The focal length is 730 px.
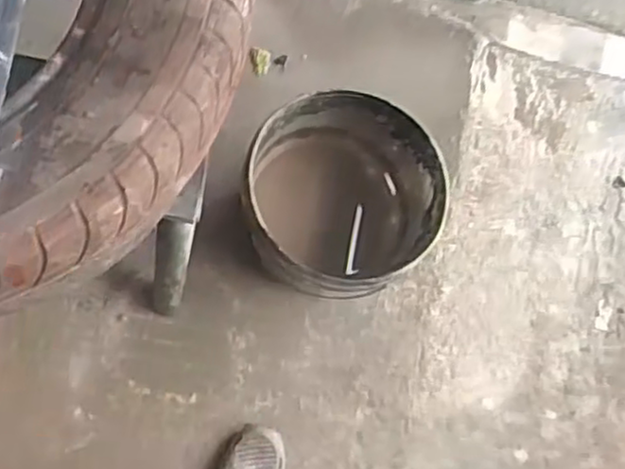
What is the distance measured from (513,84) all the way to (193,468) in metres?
0.96

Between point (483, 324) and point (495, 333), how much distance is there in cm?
2.8

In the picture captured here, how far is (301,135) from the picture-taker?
1.30m

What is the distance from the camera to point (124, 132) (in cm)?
48.9

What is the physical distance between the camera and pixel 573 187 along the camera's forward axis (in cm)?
143.5

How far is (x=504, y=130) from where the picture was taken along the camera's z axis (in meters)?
1.43

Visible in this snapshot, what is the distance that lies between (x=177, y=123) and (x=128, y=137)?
37 millimetres

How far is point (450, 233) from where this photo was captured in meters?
1.43

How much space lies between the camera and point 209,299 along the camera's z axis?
53.76 inches

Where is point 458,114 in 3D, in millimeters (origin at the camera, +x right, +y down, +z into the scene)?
(288, -237, 1465)

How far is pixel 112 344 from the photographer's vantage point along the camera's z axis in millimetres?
1324

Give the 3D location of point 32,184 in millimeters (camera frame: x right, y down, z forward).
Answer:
(-184, -33, 471)

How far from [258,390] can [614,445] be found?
2.230ft

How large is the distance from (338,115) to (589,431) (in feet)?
2.54

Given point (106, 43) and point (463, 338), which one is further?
point (463, 338)

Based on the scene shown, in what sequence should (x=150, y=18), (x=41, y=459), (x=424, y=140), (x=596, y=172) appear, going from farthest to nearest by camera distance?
(x=596, y=172), (x=41, y=459), (x=424, y=140), (x=150, y=18)

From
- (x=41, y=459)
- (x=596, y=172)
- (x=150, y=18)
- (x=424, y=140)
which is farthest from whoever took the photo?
(x=596, y=172)

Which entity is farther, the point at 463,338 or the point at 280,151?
the point at 463,338

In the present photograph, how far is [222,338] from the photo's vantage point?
1367mm

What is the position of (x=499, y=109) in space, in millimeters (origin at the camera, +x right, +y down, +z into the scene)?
(360, -242, 1431)

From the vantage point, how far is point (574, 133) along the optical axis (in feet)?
4.72

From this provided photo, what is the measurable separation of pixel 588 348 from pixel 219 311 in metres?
0.70

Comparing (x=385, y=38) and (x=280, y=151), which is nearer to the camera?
(x=280, y=151)
